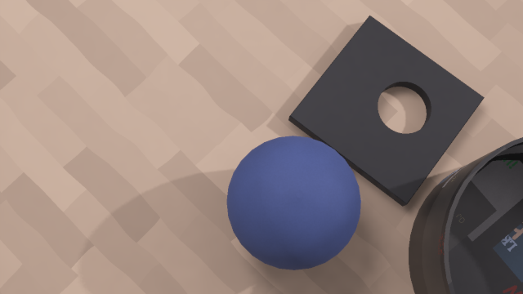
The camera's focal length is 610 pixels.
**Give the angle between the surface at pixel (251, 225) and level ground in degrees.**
50

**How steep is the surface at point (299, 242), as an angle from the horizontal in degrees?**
37

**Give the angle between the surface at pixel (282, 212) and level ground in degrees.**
22

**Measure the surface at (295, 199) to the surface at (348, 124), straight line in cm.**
8.6

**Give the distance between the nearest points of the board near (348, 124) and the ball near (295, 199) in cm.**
1.4

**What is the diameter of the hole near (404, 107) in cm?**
3.1

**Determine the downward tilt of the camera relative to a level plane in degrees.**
78

